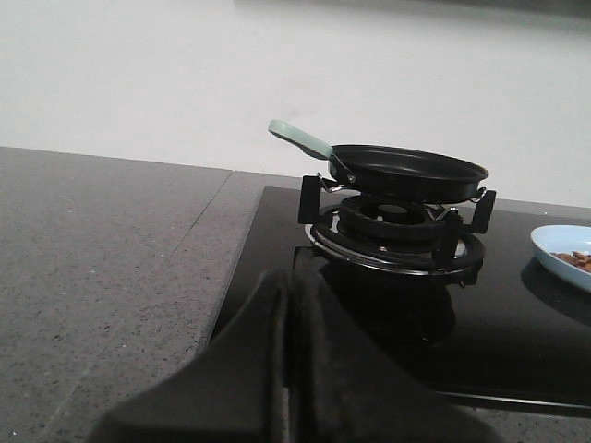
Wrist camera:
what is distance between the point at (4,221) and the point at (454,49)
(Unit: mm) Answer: around 625 mm
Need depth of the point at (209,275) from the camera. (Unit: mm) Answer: around 372 mm
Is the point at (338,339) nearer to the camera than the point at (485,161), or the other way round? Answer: the point at (338,339)
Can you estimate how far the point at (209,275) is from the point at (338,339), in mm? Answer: around 300 mm
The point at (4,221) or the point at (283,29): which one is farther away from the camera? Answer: the point at (283,29)
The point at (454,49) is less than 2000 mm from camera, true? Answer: yes
